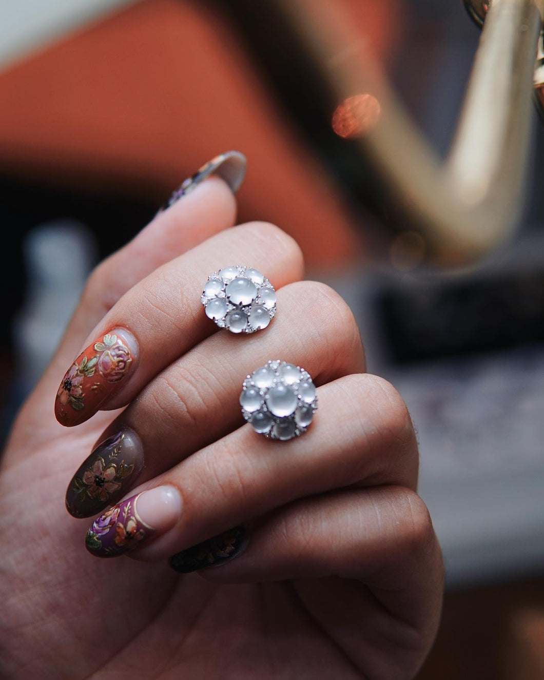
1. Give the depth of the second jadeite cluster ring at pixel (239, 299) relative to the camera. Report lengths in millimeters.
145
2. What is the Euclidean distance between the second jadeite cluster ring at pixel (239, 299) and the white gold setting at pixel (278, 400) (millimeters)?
21
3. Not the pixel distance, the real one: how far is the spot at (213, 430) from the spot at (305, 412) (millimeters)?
20
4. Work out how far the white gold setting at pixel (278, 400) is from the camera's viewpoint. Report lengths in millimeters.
138
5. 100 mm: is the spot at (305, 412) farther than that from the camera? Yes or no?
Yes.
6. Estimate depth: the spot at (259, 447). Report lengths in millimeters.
141
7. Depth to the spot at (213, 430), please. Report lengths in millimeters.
148
